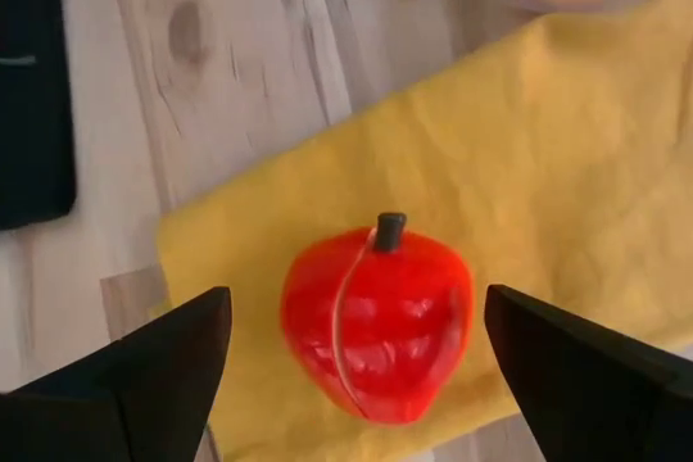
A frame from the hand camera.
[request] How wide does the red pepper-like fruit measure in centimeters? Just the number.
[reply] 5.8
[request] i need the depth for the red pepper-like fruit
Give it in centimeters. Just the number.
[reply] 11.2
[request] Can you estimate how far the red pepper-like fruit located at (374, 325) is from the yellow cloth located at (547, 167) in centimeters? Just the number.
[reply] 8.6
